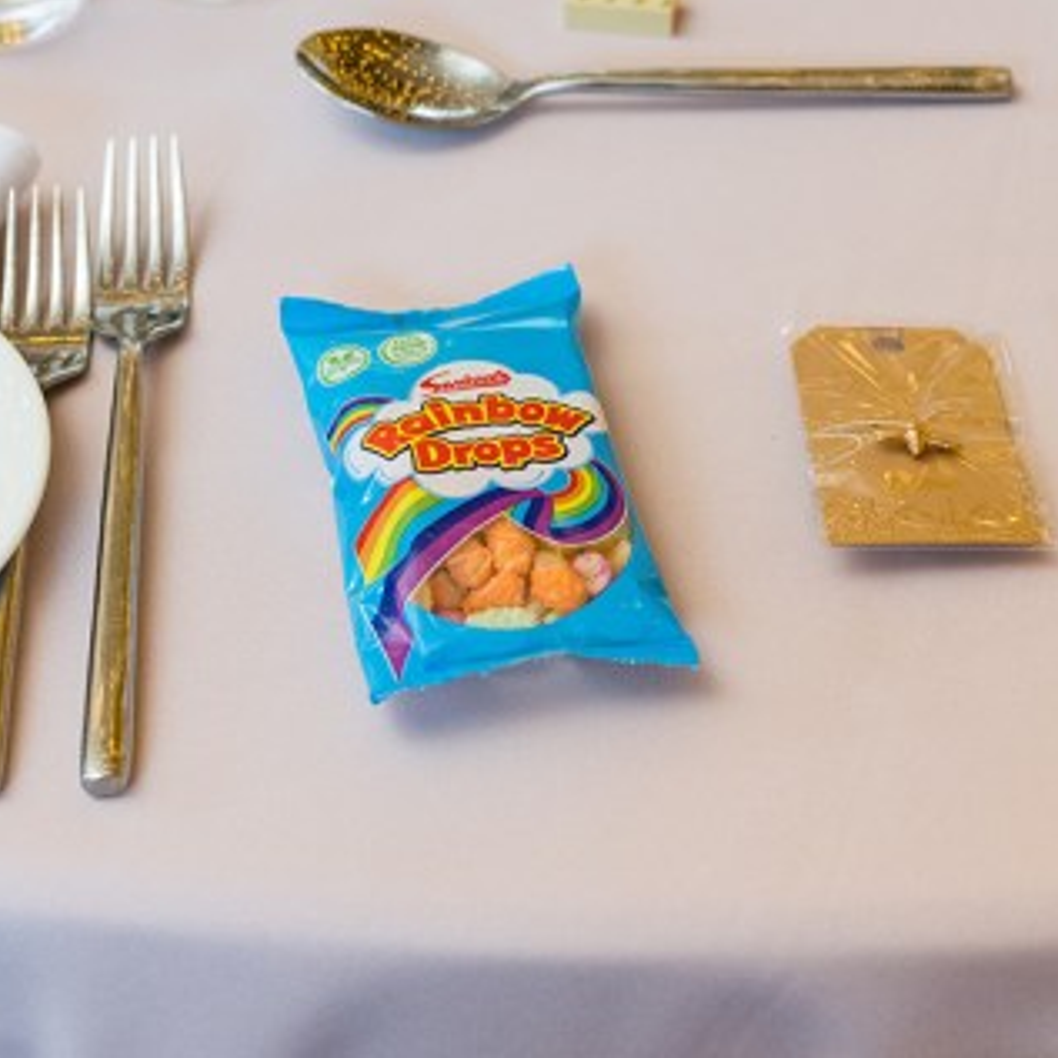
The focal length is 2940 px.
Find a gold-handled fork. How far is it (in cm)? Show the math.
Location: (128, 325)
Edges: (108, 792), (148, 138)
Apparent size = √((148 − 108)² + (792 − 138)²) = 655 px
Physical size ≈ 15.6 cm
Distance = focal length × physical size / apparent size = 2940 × 15.6 / 655 = 70.0 cm
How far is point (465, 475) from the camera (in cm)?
63.0
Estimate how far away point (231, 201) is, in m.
0.74
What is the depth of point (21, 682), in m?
0.62
